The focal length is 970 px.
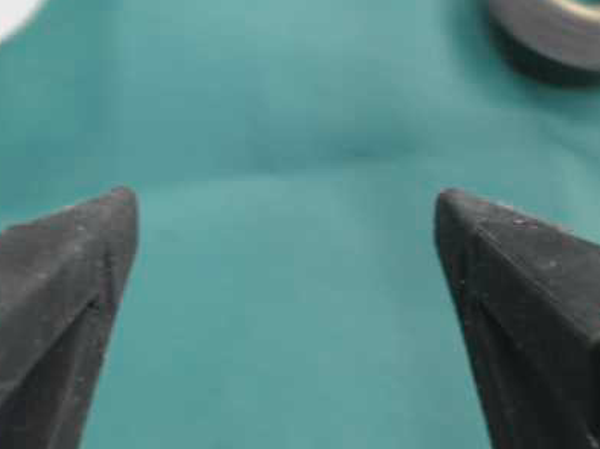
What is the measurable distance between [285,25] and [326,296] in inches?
3.65

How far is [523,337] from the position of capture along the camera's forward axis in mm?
121

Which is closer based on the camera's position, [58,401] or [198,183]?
[58,401]

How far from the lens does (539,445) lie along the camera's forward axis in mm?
128

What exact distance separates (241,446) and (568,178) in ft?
0.426

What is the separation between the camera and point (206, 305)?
0.299 m

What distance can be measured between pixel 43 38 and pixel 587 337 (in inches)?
10.37

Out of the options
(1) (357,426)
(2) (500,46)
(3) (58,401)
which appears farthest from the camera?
(2) (500,46)

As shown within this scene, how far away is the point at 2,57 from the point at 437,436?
0.187 m

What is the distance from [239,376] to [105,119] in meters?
0.095

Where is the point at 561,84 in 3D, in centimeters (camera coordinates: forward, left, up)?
(31.2, -8.4, 4.5)

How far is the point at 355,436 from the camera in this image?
0.287 m

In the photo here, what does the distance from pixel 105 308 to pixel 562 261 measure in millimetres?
70

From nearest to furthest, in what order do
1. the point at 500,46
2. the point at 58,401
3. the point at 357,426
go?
the point at 58,401
the point at 357,426
the point at 500,46

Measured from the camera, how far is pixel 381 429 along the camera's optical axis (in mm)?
288

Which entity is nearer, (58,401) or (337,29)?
(58,401)

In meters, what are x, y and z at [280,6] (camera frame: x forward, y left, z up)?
(0.324, 0.006, 0.074)

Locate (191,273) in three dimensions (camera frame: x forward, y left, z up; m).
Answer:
(0.302, 0.034, -0.015)

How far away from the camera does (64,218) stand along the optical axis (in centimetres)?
14.2

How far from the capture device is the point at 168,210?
30.7cm

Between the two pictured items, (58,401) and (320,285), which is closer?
(58,401)

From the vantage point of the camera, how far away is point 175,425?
11.40 inches

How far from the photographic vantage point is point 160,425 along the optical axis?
11.40 inches
